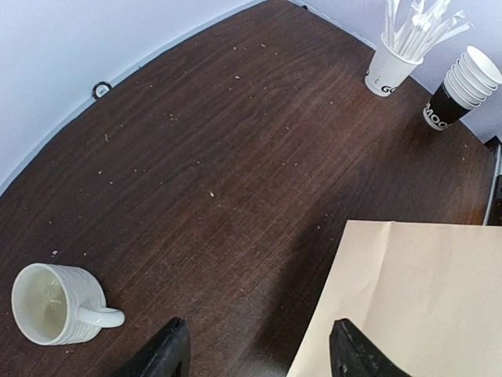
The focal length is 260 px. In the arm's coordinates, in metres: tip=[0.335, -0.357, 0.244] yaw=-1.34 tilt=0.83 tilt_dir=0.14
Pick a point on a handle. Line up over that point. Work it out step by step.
Handle: pixel (103, 317)
Going straight down, the gripper lands at: (241, 312)
Error right in the image ~ -0.147 m
Error up in the image ~ -0.017 m
Image right, in the arm's axes = (cos(yaw), sin(yaw)) = (cos(-1.34), sin(-1.34)) = (0.229, -0.973)
Image up, in the arm's axes = (-sin(yaw), cos(yaw)) = (0.973, 0.229)
Move = error right * image right + error up * image up = -0.147 * (0.229, -0.973) + (-0.017) * (0.973, 0.229) = (-0.050, 0.139) m
Target = tip + move = (0.335, -0.357) + (-0.050, 0.139) = (0.285, -0.218) m
Length of the move = sqrt((-0.050)**2 + 0.139**2) = 0.148 m
Lined up already (within 0.02 m)? 0.148 >= 0.02, so no
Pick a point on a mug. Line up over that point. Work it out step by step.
Mug: pixel (60, 308)
Going straight down, the gripper lands at: (241, 312)
Error right in the image ~ -0.244 m
Error up in the image ~ -0.023 m
Image right, in the arm's axes = (cos(yaw), sin(yaw)) = (cos(-1.34), sin(-1.34)) = (0.229, -0.973)
Image up, in the arm's axes = (-sin(yaw), cos(yaw)) = (0.973, 0.229)
Move = error right * image right + error up * image up = -0.244 * (0.229, -0.973) + (-0.023) * (0.973, 0.229) = (-0.078, 0.232) m
Target = tip + move = (0.335, -0.357) + (-0.078, 0.232) = (0.257, -0.125) m
Length of the move = sqrt((-0.078)**2 + 0.232**2) = 0.245 m
Lined up already (within 0.02 m)? 0.245 >= 0.02, so no
